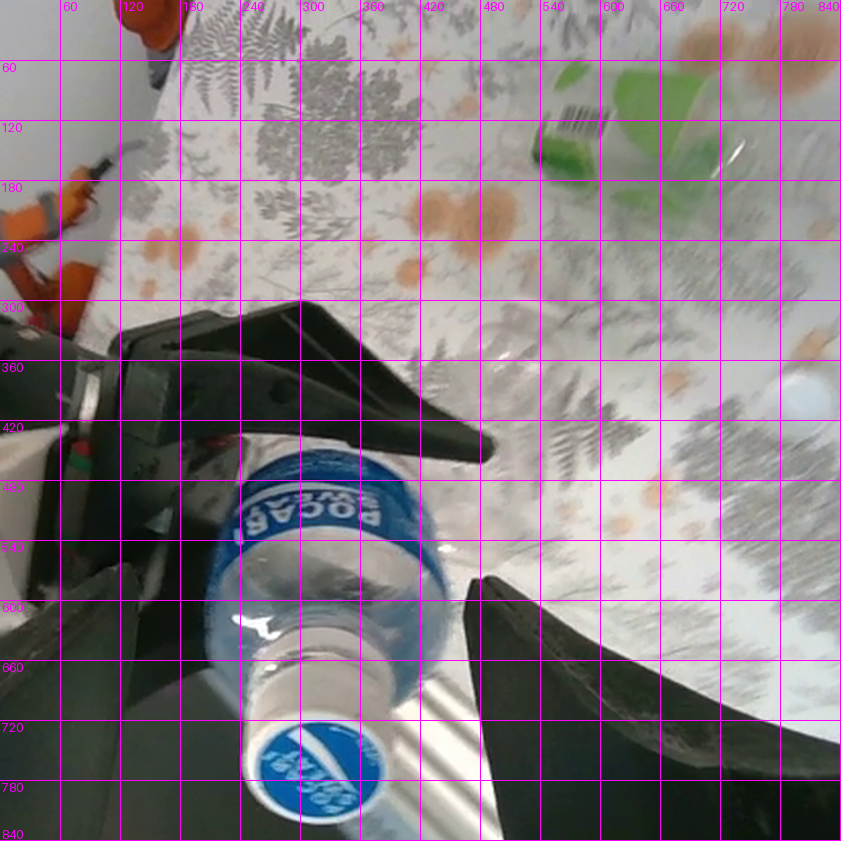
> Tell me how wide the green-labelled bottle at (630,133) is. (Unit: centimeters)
7.3 cm
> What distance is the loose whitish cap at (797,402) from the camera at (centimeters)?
37.6 cm
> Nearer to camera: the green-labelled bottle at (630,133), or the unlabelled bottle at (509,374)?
The green-labelled bottle
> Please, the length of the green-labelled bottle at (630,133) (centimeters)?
10.5 cm
